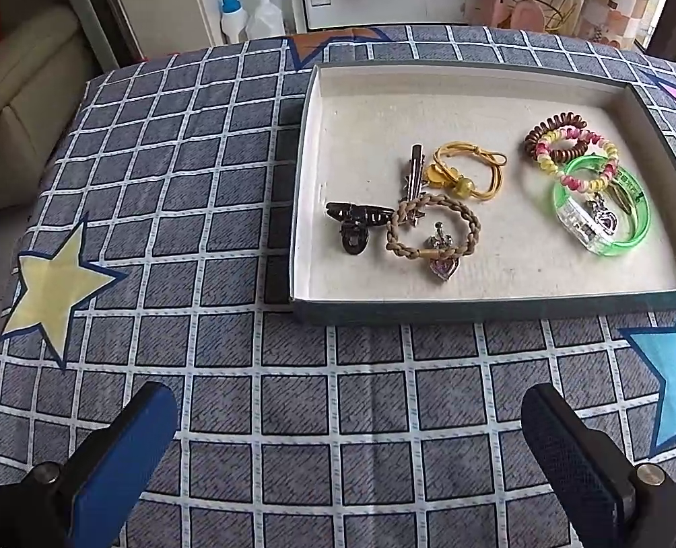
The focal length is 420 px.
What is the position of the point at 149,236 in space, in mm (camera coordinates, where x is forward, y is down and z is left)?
(282, -27, 138)

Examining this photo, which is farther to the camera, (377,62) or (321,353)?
(377,62)

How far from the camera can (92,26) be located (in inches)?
35.36

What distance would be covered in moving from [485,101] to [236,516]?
35.6 centimetres

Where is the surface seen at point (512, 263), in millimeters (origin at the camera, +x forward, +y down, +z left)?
(245, -6, -110)

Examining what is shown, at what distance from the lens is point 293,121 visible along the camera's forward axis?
1.064ft

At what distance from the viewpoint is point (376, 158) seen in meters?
0.295

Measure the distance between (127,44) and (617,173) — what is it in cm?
116.1

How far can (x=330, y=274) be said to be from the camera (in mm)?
254

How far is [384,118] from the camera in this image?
31.5 cm

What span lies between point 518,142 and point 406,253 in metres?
0.145

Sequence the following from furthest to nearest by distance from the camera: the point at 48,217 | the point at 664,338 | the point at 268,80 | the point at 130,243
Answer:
1. the point at 268,80
2. the point at 48,217
3. the point at 130,243
4. the point at 664,338

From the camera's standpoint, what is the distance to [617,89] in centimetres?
29.1

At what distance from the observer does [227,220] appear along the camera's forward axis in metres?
0.284

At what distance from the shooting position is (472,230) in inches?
9.71

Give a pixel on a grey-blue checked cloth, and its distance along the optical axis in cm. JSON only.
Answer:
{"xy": [345, 412], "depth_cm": 21.7}

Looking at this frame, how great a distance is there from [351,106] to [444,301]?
0.200 metres

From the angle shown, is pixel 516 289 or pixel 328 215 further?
pixel 328 215
